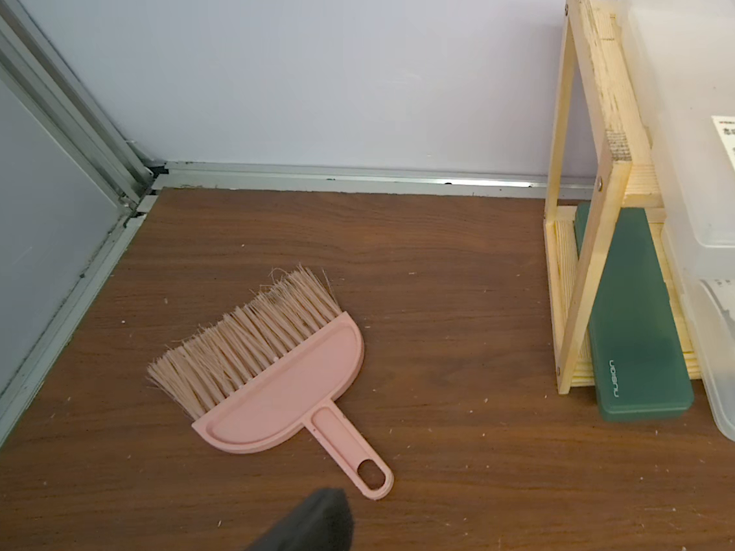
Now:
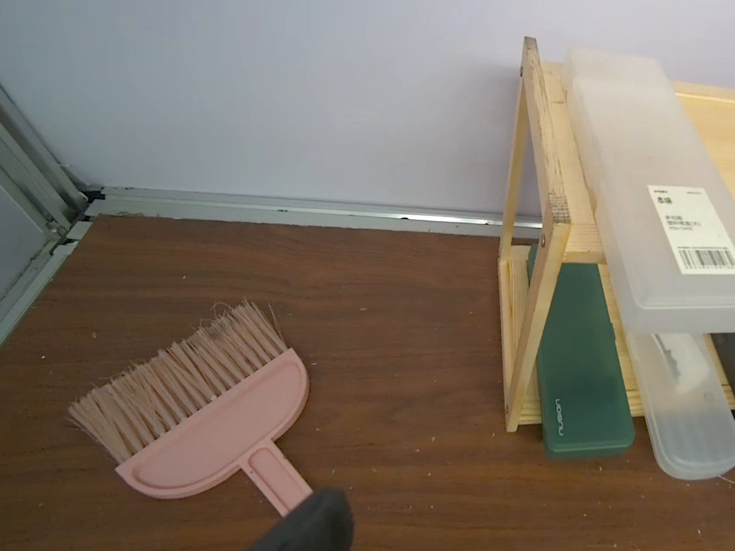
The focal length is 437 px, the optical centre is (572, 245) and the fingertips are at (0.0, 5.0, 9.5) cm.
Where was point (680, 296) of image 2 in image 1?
out of view
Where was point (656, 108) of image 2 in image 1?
[720, 35]
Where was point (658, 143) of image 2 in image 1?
[723, 72]
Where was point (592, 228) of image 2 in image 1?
[649, 169]
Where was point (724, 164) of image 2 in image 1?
out of view
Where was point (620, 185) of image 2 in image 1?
[681, 116]
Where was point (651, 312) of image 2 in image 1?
[716, 251]
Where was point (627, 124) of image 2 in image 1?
[689, 53]
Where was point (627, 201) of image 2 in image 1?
[689, 132]
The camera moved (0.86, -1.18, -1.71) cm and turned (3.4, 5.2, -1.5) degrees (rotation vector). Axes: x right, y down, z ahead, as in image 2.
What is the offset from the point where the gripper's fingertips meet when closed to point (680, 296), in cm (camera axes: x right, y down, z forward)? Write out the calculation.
Same point in image 1: out of view, so can't triangulate
Depth by eye ≈ 17.6 cm
Right of the camera ≈ 4.4 cm
Down from the camera ≈ 1.9 cm
From the fingertips = (right, down, depth) - fingertips = (4.4, 1.9, 17.6) - (0.0, 5.0, 9.5) = (4.4, -3.1, 8.1) cm
Would closing now pinch that exact spot? no
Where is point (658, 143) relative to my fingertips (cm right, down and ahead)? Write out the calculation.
Same point in image 1: (723, 72)
Lens distortion: small, but non-square pixels can throw off triangulation
Depth by eye ≈ 24.1 cm
Right of the camera ≈ 4.8 cm
Down from the camera ≈ -5.3 cm
From the fingertips = (right, down, depth) - fingertips = (4.8, -5.3, 24.1) - (0.0, 5.0, 9.5) = (4.8, -10.3, 14.6) cm
Would closing now pinch that exact spot? no
